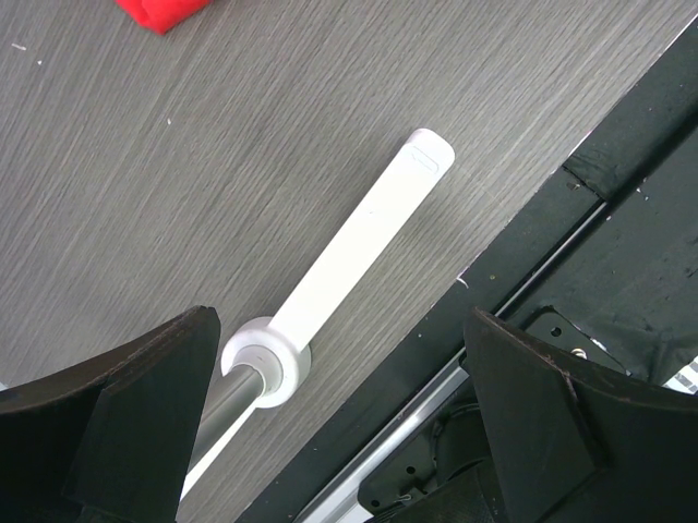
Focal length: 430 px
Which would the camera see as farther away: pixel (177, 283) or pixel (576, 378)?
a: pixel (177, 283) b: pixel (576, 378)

a: pixel (177, 283)

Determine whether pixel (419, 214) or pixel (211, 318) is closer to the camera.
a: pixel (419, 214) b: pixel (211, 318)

b: pixel (211, 318)

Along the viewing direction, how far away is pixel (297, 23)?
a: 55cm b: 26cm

b: 26cm

